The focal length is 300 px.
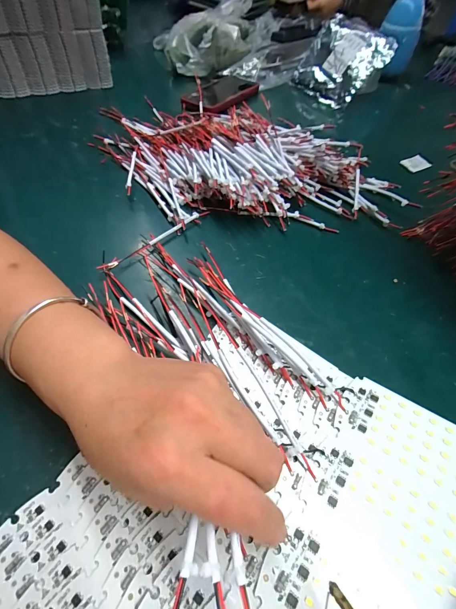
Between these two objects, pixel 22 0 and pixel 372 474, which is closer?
pixel 372 474

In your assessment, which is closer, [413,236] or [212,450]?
[212,450]

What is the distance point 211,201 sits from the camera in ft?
1.262

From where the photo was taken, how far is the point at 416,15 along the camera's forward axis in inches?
23.16

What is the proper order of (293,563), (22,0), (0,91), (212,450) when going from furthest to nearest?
1. (0,91)
2. (22,0)
3. (293,563)
4. (212,450)

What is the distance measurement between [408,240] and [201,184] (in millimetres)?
263

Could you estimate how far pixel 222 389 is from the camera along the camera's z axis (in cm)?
15.4

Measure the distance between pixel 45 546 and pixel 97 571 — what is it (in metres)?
0.037

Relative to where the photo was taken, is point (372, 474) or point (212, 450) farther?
point (372, 474)

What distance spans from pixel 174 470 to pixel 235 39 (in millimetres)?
788

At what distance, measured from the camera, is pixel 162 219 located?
0.369 m

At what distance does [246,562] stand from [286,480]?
1.83 inches

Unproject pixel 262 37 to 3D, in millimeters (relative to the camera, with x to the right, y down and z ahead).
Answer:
(84, -646, 724)

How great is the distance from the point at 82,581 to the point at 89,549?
0.014m

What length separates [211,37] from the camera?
22.51 inches

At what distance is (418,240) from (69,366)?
395mm

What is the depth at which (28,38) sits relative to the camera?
0.484 m

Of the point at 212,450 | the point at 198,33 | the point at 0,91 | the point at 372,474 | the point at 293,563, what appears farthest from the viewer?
the point at 198,33

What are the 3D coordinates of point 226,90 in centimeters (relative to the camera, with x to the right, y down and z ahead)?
(-0.2, -47.1, 66.0)

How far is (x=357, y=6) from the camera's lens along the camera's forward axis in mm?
701

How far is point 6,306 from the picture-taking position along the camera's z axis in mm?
194

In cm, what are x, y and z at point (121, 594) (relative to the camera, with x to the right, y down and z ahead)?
(-5.7, 15.5, 16.0)

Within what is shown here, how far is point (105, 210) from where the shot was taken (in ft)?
1.263
